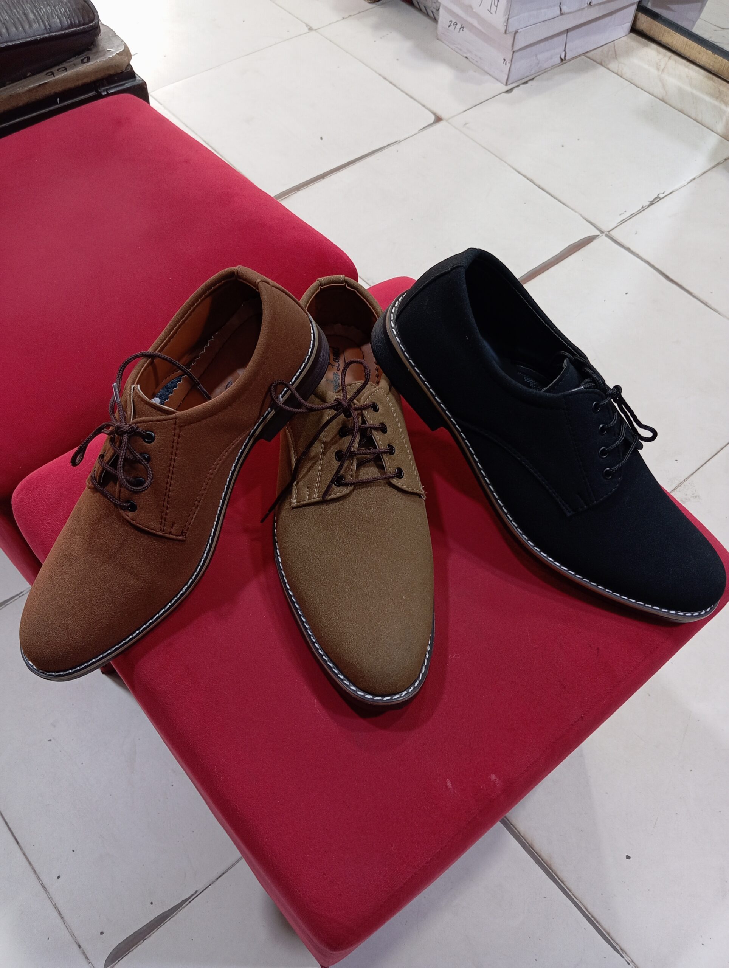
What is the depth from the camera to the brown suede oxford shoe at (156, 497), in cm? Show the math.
Edge pixels: (275, 282), (37, 673)
True size across the view ~ 29.6 cm
Apparent size = sqrt((275 - 37)**2 + (673 - 282)**2) = 458 px
Focal length ~ 780 px
Depth = focal length * true size / apparent size = 780 * 29.6 / 458 = 50.4 cm
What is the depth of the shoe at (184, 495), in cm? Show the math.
Edge pixels: (275, 281), (37, 674)
True size across the view ~ 29.7 cm
Apparent size = sqrt((275 - 37)**2 + (674 - 281)**2) = 459 px
Depth = focal length * true size / apparent size = 780 * 29.7 / 459 = 50.5 cm
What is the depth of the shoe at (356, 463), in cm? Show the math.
Edge pixels: (345, 276), (361, 702)
True size across the view ~ 29.0 cm
Apparent size = sqrt((361 - 345)**2 + (702 - 276)**2) = 426 px
Depth = focal length * true size / apparent size = 780 * 29.0 / 426 = 53.1 cm
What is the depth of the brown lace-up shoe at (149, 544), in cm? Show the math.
Edge pixels: (274, 317), (41, 676)
True size across the view ~ 27.6 cm
Apparent size = sqrt((274 - 41)**2 + (676 - 317)**2) = 428 px
Depth = focal length * true size / apparent size = 780 * 27.6 / 428 = 50.3 cm
